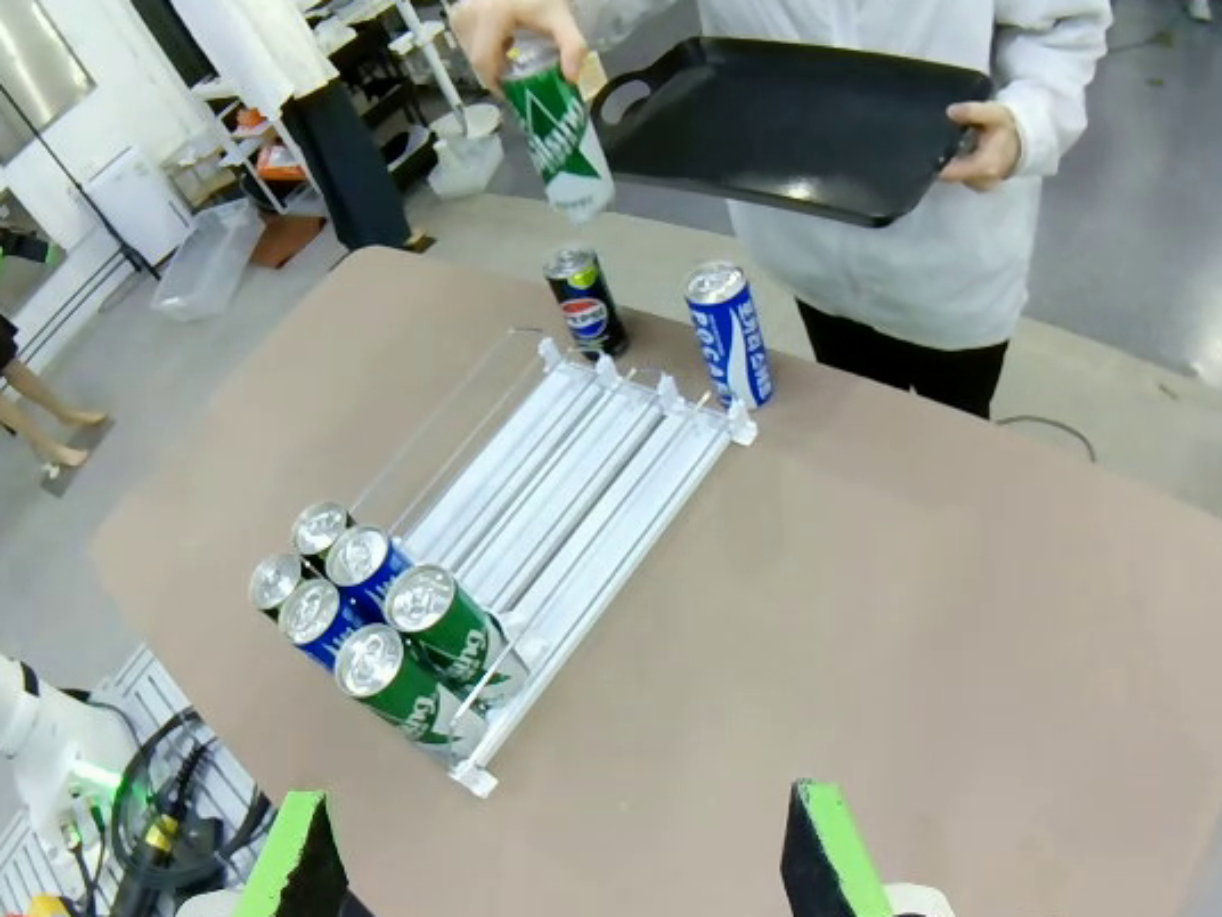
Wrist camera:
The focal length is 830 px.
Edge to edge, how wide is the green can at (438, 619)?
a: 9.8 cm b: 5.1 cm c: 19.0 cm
b
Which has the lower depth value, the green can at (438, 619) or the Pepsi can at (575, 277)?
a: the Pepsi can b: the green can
b
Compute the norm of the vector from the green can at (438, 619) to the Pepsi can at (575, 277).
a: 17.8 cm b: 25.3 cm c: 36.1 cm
c
